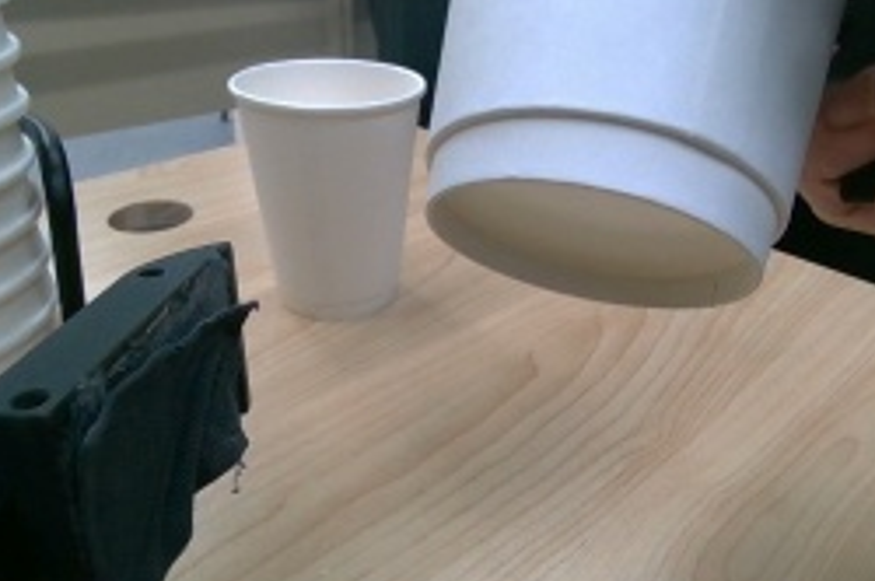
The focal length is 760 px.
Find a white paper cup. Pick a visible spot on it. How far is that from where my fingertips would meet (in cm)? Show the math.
Where the fingertips would meet: pixel (560, 319), depth ≈ 11.4 cm
White paper cup: pixel (323, 110), depth ≈ 31.1 cm
Forward = object depth − fingertip depth = 31.1 − 11.4 = 19.7 cm
Right of the fingertips ≈ -8.0 cm
Down from the fingertips ≈ -7.3 cm
Straight-line distance = √(forward² + right² + down²) = √(19.7² + (-8.0)² + (-7.3)²) = 22.5 cm
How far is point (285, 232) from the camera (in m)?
0.352
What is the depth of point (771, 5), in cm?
11.0
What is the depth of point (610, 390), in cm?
33.2
